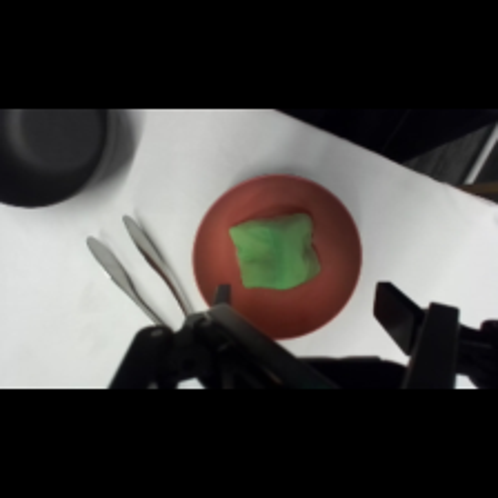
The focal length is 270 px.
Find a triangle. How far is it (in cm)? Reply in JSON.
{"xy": [274, 254], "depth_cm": 29.6}
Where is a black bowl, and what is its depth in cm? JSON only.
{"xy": [56, 156], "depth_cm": 31.2}
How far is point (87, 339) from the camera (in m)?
0.357
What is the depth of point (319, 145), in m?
0.310
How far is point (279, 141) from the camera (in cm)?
30.9
